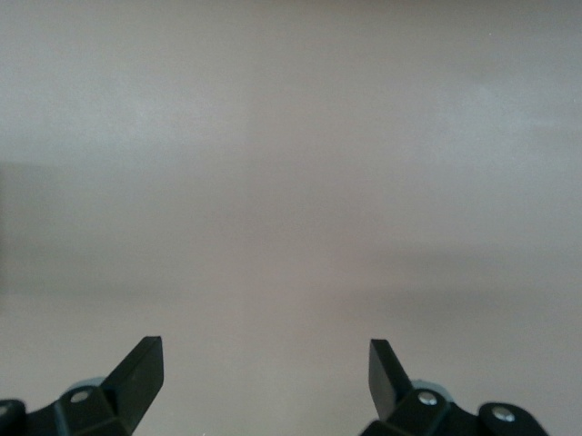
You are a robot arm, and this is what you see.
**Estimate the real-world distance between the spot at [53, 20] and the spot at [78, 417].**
approximately 632 mm

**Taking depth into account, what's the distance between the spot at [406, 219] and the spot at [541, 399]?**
approximately 414 mm

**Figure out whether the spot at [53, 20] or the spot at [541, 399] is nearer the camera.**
the spot at [53, 20]

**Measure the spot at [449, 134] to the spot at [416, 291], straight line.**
approximately 261 mm

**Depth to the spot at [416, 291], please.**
approximately 591 mm

